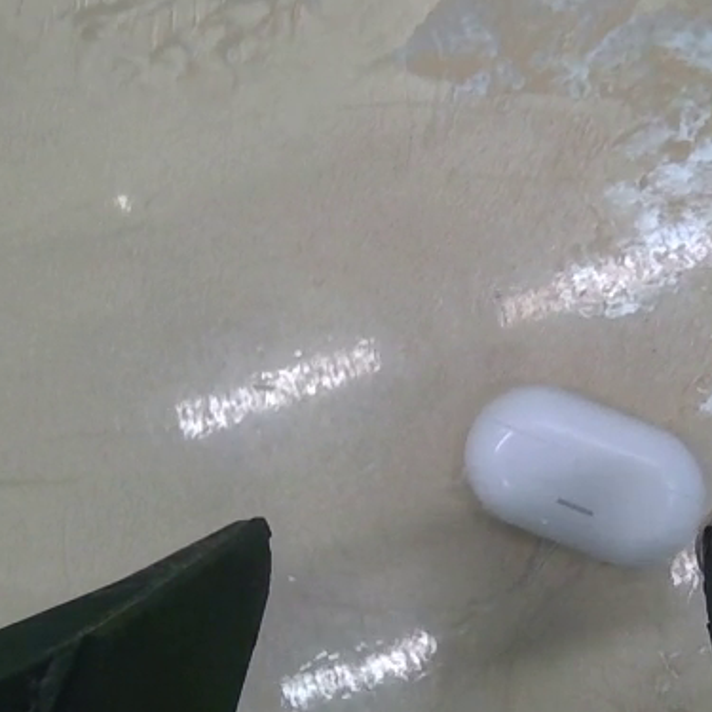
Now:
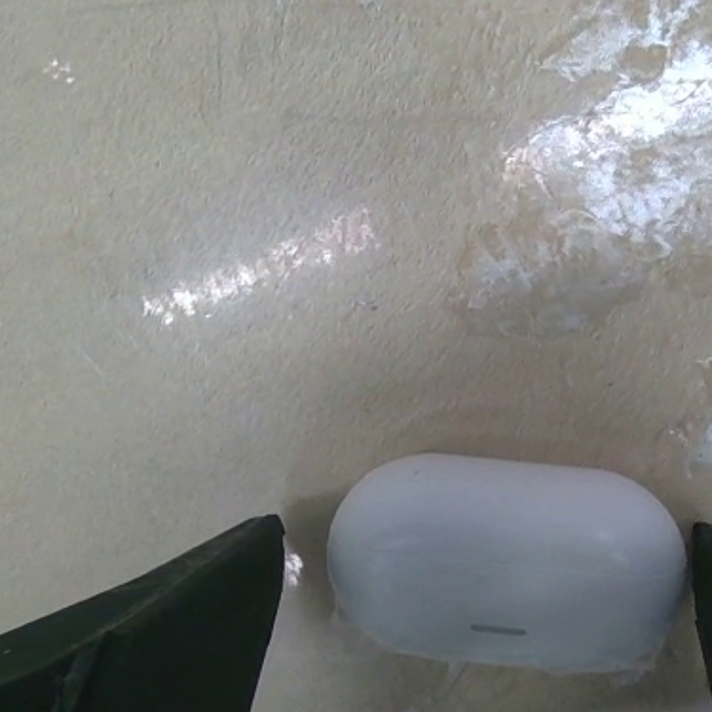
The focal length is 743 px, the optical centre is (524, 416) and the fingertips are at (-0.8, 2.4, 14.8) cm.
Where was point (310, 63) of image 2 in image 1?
[468, 143]
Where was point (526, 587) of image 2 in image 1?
[598, 471]
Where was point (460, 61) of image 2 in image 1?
[563, 145]
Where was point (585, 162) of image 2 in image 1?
[640, 208]
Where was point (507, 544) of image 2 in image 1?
[589, 438]
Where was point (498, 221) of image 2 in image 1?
[583, 242]
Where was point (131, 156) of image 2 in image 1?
[346, 195]
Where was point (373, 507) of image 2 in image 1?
[502, 411]
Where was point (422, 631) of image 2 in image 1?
[522, 499]
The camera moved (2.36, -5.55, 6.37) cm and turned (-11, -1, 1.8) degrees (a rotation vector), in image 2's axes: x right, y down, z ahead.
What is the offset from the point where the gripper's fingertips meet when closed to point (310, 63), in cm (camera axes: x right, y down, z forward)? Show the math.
In image 1: (468, 143)
Lens distortion: small
Without the rotation = (468, 143) rotated by (11, 1, -1.8) degrees = (465, -31)
Shift in x = 465 − 310 = 155 px
Pixels from centre = 465 − 524 = -59 px
Depth = (focal length × move right − pixels from centre × move ahead) ÷ shift = (743 × 2.36 − (-59) × 6.37) ÷ 155 = (1753.48 − (-375.83)) ÷ 155 = 2129.31 ÷ 155 = 13.7 cm
Right of the camera = (x − centre x) × depth ÷ focal length = (310 − 524) × 13.7 ÷ 743 = -3.9 cm
Down from the camera = (y − centre y) × depth ÷ focal length = (63 − 416) × 13.7 ÷ 743 = -6.5 cm
Offset = (right, down, depth) − fingertips = (-3.9, -6.5, 13.7) − (-0.8, 2.4, 14.8) = (-3.1, -8.9, -1.1) cm
If I closed now, would that point be between the fingertips? no
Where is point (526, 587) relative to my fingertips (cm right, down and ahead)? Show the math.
In image 1: (598, 471)
Lens distortion: small
Without the rotation = (598, 471) rotated by (11, 1, -1.8) degrees = (611, 325)
Shift in y = 325 − 587 = -262 px
Pixels from centre = 325 − 416 = -91 px
Depth = (focal length × move down − pixels from centre × move ahead) ÷ shift = (743 × (-5.55) − (-91) × 6.37) ÷ (-262) = (-4123.65 − (-579.67)) ÷ (-262) = -3543.98 ÷ (-262) = 13.5 cm
Right of the camera = (x − centre x) × depth ÷ focal length = (526 − 524) × 13.5 ÷ 743 = 0.0 cm
Down from the camera = (y − centre y) × depth ÷ focal length = (587 − 416) × 13.5 ÷ 743 = 3.1 cm
Offset = (right, down, depth) − fingertips = (0.0, 3.1, 13.5) − (-0.8, 2.4, 14.8) = (0.8, 0.7, -1.3) cm
If I closed now, would that point be between the fingertips? yes
